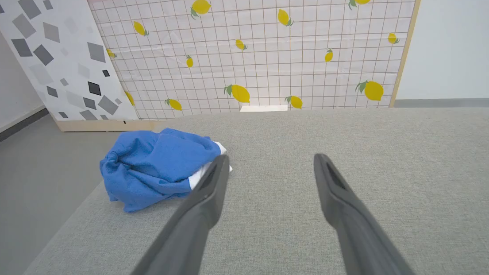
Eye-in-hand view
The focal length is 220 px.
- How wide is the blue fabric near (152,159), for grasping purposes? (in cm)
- 9.3cm.
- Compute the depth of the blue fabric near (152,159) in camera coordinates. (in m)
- 0.262m.
